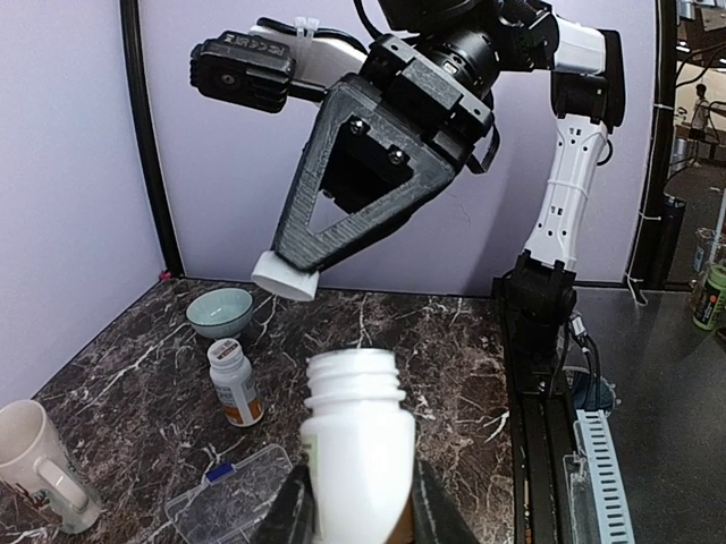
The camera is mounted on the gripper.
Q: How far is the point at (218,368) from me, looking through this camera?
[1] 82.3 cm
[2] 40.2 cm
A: 2
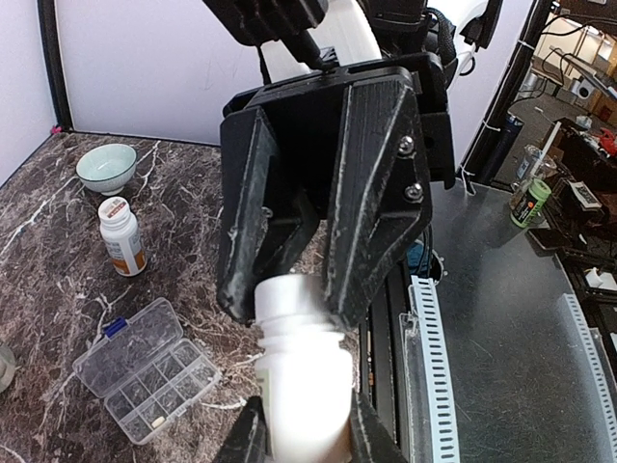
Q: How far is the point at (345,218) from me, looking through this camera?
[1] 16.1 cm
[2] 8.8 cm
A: 2
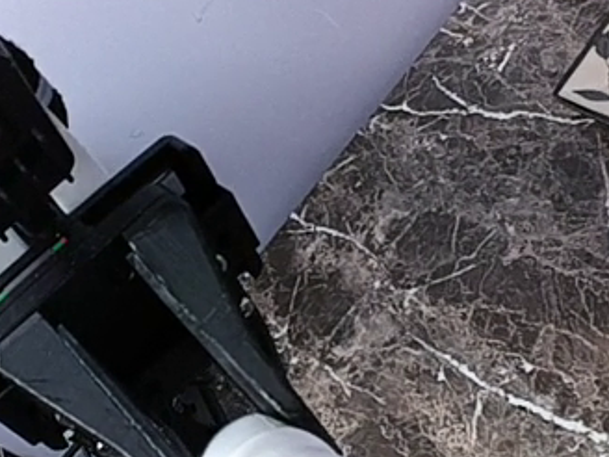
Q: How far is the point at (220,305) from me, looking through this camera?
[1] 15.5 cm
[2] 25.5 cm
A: 1
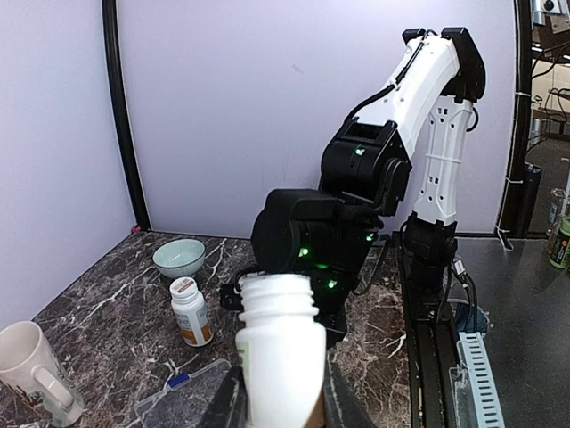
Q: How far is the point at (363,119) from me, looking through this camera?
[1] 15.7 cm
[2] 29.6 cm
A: 2
